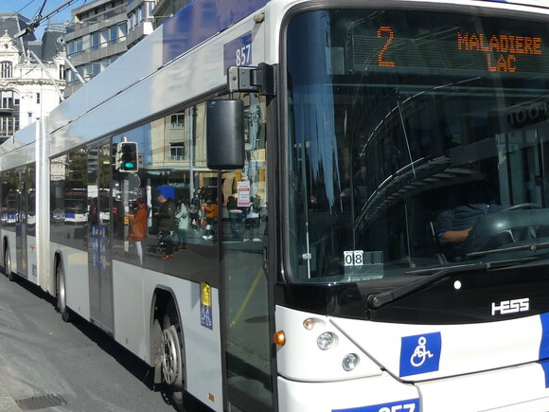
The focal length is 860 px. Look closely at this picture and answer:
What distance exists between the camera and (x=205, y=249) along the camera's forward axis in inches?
225

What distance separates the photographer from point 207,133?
478cm

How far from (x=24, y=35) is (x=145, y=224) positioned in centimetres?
1563

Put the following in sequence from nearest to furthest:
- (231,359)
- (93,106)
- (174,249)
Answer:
(231,359)
(174,249)
(93,106)

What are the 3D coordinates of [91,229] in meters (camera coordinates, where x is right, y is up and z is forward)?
(-1.95, -0.24, 9.54)

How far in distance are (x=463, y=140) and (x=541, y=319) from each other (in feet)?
3.68

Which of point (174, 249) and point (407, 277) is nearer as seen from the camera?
point (407, 277)

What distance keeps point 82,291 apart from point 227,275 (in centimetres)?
533

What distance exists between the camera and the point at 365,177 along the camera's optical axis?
4489 millimetres

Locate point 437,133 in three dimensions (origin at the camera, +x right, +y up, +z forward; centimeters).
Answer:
(91, 40, 471)

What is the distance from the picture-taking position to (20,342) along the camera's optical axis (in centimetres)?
1063

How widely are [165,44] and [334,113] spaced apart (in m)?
3.15

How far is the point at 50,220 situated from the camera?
12.5 m

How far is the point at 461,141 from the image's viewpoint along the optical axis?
4752 millimetres

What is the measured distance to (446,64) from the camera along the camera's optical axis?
4.81 meters

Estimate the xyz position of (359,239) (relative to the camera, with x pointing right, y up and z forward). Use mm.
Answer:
(441, -171, 4464)

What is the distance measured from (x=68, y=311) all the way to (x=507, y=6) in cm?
839

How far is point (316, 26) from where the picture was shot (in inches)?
179

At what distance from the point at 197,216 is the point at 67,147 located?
563 centimetres

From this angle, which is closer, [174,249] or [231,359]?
[231,359]

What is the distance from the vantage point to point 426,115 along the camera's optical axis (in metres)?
4.68

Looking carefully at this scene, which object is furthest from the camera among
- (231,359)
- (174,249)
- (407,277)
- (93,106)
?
(93,106)
